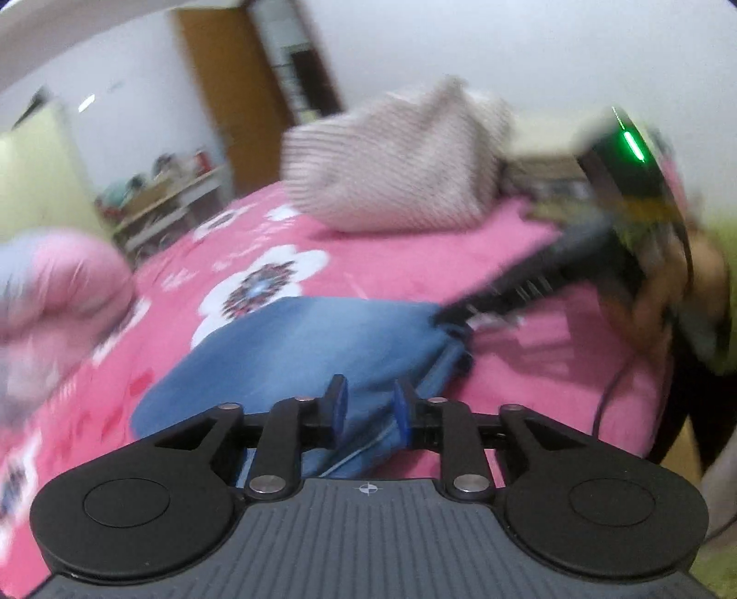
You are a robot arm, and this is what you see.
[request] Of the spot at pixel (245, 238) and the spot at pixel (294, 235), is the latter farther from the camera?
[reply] nope
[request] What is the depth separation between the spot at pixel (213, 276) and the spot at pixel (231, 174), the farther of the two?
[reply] approximately 153.3 centimetres
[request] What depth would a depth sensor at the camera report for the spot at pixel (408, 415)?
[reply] approximately 10.5 centimetres
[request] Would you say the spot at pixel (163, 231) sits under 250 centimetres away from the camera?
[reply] yep
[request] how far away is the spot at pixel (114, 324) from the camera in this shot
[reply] approximately 61.9 centimetres
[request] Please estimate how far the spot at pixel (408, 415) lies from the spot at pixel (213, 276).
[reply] approximately 60.4 centimetres
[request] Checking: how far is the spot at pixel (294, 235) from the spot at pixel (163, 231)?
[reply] approximately 177.1 centimetres
